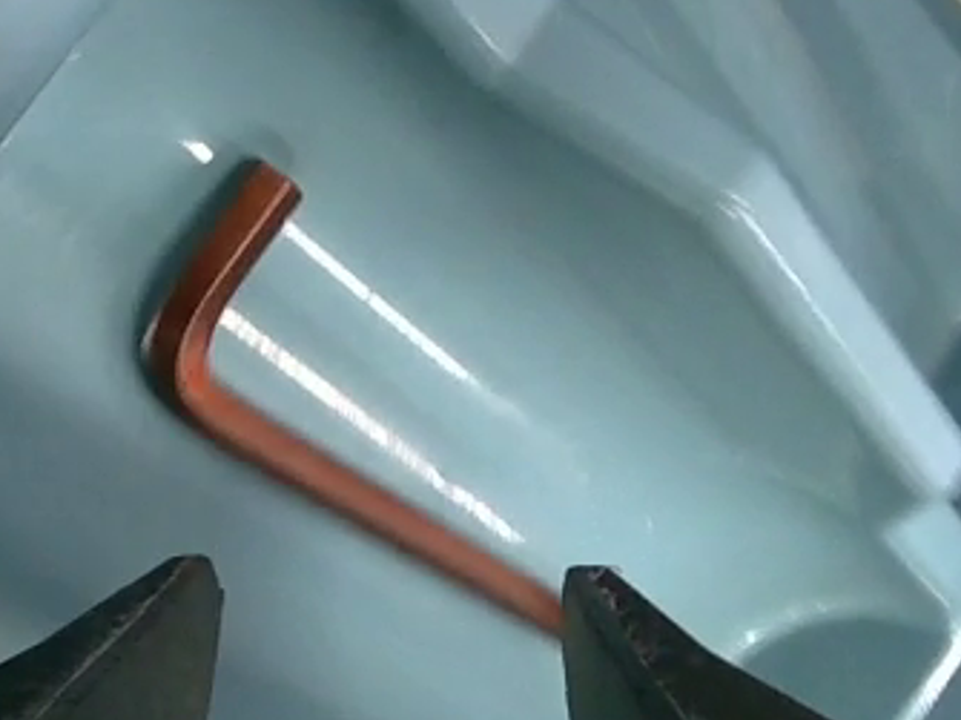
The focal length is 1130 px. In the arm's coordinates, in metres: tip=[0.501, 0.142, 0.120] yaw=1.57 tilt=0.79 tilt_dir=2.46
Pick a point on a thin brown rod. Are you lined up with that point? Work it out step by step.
Thin brown rod: at (179, 339)
Going straight down, the gripper lands at: (197, 450)
Gap right in the picture: about -0.005 m
Gap up in the picture: about 0.022 m
Picture right, in the arm's axes = (cos(yaw), sin(yaw)) = (cos(1.57), sin(1.57)) = (0.001, 1.000)
Picture up, in the arm's axes = (-sin(yaw), cos(yaw)) = (-1.000, 0.001)
Move = gap right * picture right + gap up * picture up = -0.005 * (0.001, 1.000) + 0.022 * (-1.000, 0.001) = (-0.022, -0.005) m
New position = tip + move = (0.501, 0.142) + (-0.022, -0.005) = (0.479, 0.137) m
Distance to move = sqrt((-0.022)^2 + (-0.005)^2) = 0.023 m
Lined up (within 0.02 m)? 0.023 >= 0.02, so no
